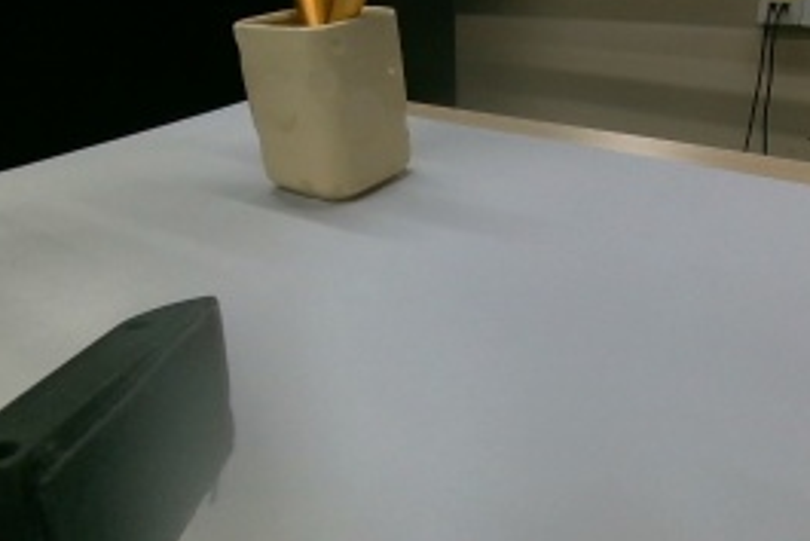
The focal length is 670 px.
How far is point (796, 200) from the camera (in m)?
0.392
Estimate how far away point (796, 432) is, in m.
0.226
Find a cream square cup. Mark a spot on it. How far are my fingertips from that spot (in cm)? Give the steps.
Where the fingertips would meet: pixel (542, 312), depth ~ 11.2 cm
Cream square cup: pixel (322, 71), depth ~ 38.4 cm
Ahead = object depth - fingertip depth = 38.4 - 11.2 = 27.2 cm
Right of the fingertips ~ -10.6 cm
Down from the fingertips ~ -12.3 cm
Straight-line distance = sqrt(ahead**2 + right**2 + down**2) = sqrt(27.2**2 + (-10.6)**2 + (-12.3)**2) = 31.7 cm
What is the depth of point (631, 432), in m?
0.230
